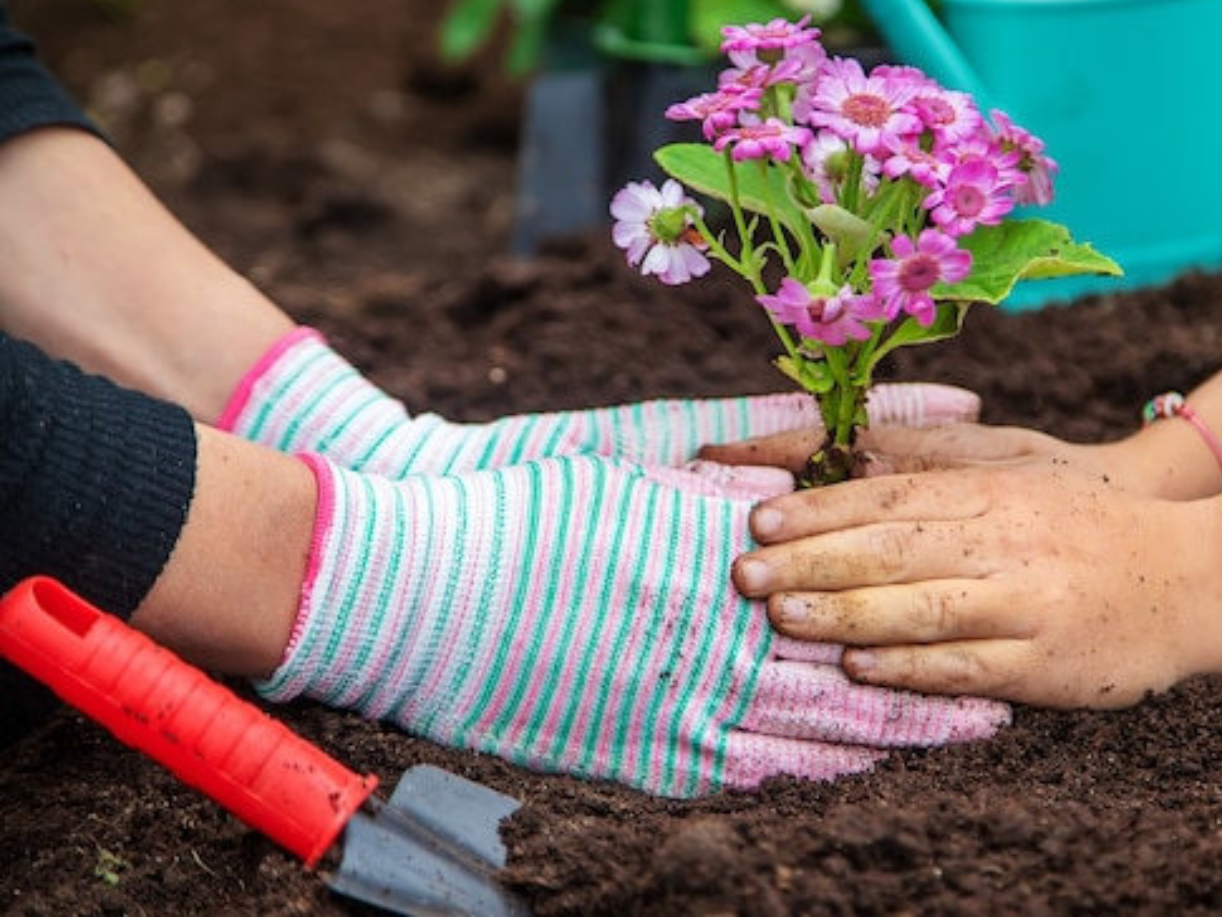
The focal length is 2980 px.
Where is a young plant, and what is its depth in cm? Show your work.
Position in the image: (847, 210)
Edge pixels: (661, 149), (1119, 270)
Size in the image = √((1119 - 661)² + (270 - 149)²) = 474 px
True size ≈ 12.2 cm
Depth = focal length × true size / size in the image = 2980 × 12.2 / 474 = 76.7 cm
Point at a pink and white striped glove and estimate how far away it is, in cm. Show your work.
Position in the image: (432, 442)
Edge pixels: (220, 419), (968, 419)
Size in the image = 968 - 220 = 748 px
True size ≈ 21.6 cm
Depth = focal length × true size / size in the image = 2980 × 21.6 / 748 = 86.1 cm
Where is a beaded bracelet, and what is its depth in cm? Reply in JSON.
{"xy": [1190, 416], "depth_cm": 86.9}
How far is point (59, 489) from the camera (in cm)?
73.7
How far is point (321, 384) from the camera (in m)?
0.868
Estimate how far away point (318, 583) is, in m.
0.760
